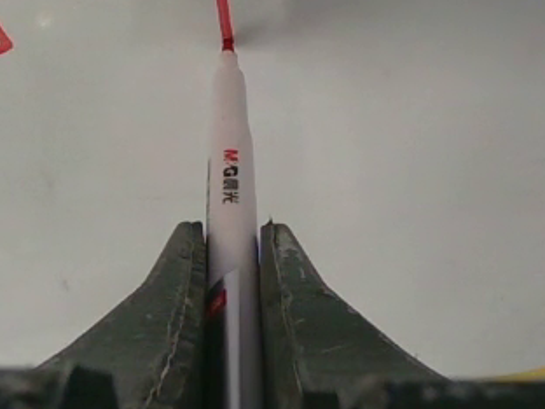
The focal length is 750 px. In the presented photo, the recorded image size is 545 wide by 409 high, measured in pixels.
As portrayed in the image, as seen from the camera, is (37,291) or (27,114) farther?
(37,291)

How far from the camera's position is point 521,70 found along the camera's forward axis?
20.4 cm

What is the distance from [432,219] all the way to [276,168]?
0.058 meters

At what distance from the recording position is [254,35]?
18.7 centimetres

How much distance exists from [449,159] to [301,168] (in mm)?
45

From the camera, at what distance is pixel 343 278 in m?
0.267

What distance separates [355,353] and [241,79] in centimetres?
11.3

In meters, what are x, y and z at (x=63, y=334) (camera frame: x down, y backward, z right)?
(0.047, -0.275, -0.077)

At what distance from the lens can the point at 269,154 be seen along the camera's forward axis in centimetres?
21.9

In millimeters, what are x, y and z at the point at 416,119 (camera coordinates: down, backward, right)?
(-24, -214, 41)

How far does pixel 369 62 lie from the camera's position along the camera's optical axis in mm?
197

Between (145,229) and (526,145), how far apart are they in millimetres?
119

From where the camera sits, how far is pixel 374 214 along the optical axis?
24.3cm

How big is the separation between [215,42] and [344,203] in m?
0.074

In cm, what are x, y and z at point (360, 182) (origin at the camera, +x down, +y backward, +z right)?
(-0.7, -23.1, 2.7)

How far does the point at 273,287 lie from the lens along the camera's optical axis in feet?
0.347

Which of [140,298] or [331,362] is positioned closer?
[331,362]

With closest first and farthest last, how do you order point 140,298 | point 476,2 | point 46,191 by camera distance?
1. point 140,298
2. point 476,2
3. point 46,191

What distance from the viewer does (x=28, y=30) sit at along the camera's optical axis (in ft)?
0.588

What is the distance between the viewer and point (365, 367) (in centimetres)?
7.9

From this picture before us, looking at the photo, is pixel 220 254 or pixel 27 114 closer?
pixel 220 254

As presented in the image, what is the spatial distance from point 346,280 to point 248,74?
9.8 centimetres

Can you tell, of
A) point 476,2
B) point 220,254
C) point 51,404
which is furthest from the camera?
point 476,2
